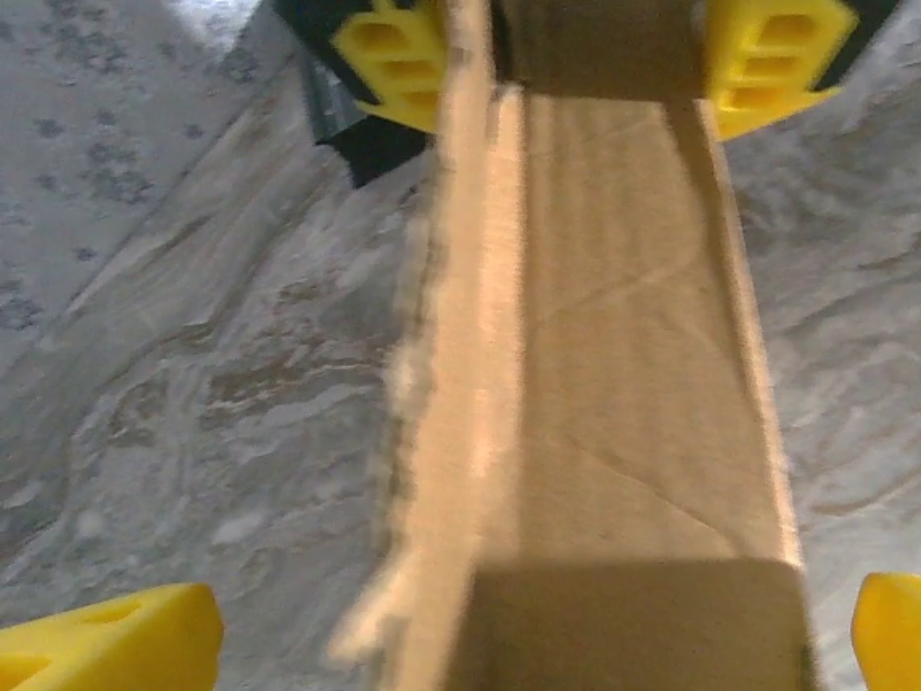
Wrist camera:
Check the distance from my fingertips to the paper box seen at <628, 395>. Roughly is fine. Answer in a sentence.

The gap from the gripper tips to the paper box seen at <628, 395> is around 4 centimetres.

